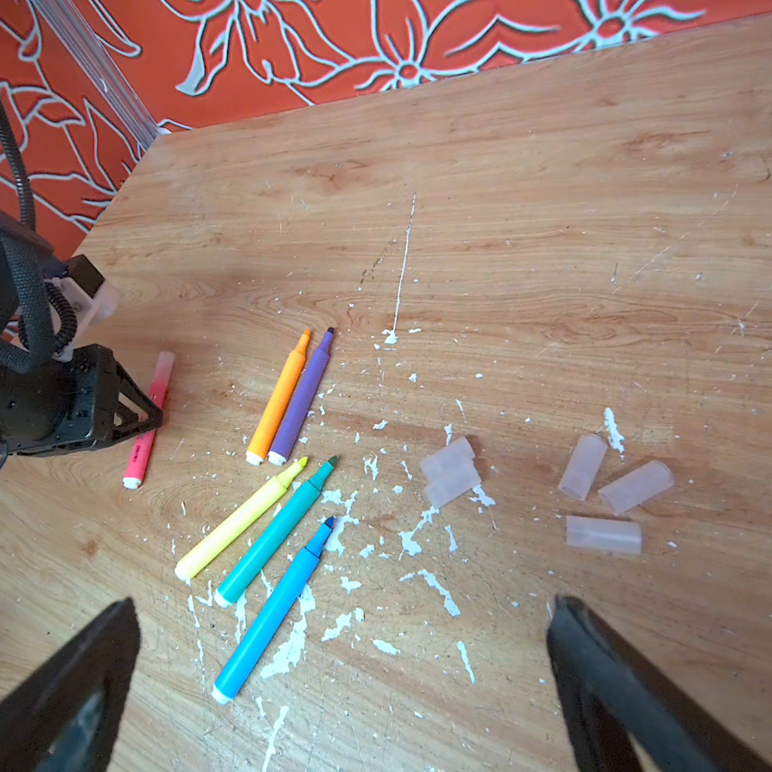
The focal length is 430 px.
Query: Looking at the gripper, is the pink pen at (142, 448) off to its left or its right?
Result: Left.
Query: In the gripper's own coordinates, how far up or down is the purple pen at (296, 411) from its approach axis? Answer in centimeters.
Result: Down: 9.6 cm.
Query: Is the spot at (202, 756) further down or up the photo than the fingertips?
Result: Down.
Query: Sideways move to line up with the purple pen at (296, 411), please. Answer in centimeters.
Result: Left: 4.4 cm.
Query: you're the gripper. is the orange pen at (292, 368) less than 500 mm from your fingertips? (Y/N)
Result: Y.
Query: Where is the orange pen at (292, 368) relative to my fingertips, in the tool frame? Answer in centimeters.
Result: Left: 5.1 cm, down: 7.6 cm, forward: 28.2 cm.
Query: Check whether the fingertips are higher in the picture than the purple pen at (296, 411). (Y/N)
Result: N.
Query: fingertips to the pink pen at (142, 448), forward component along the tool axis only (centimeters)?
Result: ~26.6 cm.
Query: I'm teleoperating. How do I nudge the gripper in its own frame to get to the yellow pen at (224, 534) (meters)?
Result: Left: 0.094 m, down: 0.156 m, forward: 0.178 m.
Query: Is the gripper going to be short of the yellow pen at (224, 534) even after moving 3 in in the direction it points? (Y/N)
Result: Y.
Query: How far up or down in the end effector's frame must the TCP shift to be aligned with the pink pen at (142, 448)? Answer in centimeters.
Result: Down: 14.6 cm.
